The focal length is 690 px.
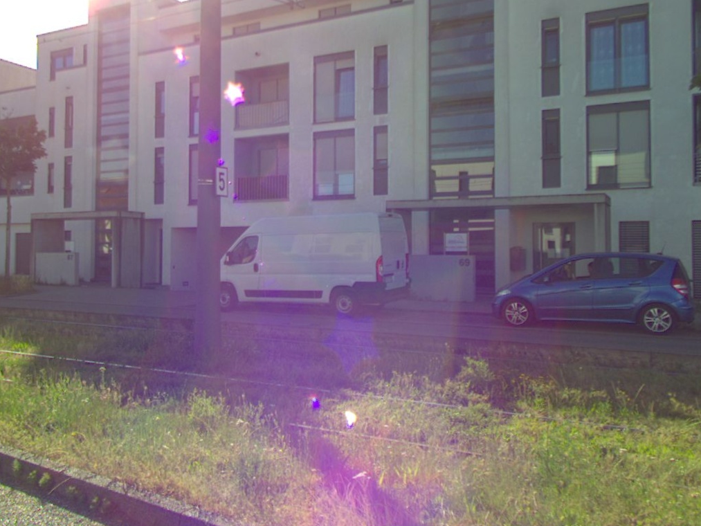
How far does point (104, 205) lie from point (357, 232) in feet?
61.0

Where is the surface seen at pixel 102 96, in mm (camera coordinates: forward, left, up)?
(29983, 11314, 7385)

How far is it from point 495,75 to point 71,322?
51.1 ft

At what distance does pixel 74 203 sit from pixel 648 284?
2477 centimetres

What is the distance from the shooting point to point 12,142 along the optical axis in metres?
21.6

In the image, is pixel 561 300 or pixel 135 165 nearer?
pixel 561 300

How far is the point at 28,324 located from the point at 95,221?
13604mm

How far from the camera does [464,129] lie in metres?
23.6

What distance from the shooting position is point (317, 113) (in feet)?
84.2

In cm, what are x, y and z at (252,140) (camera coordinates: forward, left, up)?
(2682, 387, 468)

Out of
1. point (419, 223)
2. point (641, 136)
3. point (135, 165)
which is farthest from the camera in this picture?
point (135, 165)

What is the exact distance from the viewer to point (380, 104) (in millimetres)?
24652

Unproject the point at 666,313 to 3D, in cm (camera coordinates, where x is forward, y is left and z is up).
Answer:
(1418, -584, -89)

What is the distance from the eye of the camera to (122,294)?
78.4ft

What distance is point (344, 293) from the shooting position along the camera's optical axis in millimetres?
16672

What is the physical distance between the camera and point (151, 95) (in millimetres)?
28700

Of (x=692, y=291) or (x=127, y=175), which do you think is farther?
(x=127, y=175)

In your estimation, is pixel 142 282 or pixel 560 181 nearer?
pixel 560 181

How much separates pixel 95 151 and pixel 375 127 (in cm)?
1375

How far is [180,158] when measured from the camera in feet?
92.3

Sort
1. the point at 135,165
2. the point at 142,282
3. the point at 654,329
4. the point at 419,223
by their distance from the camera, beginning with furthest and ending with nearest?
1. the point at 135,165
2. the point at 142,282
3. the point at 419,223
4. the point at 654,329

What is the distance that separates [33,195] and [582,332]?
31.0m

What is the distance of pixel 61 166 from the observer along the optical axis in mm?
30923
